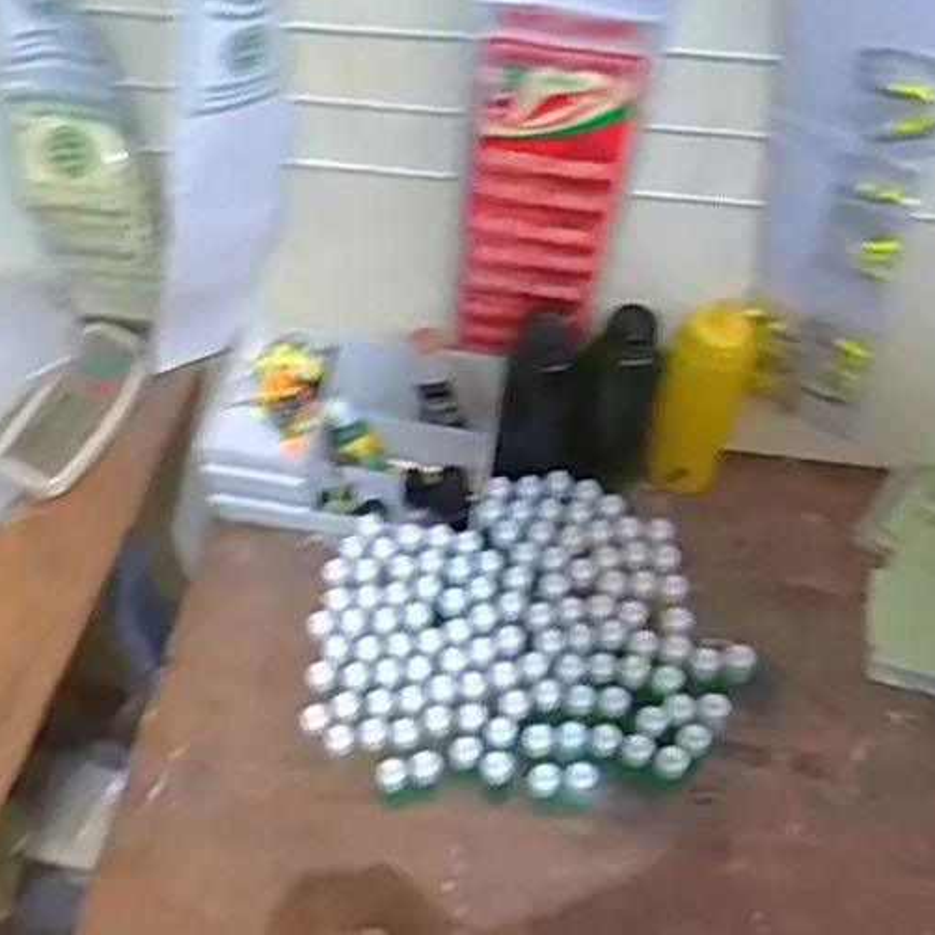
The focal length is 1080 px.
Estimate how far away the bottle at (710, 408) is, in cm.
87.4
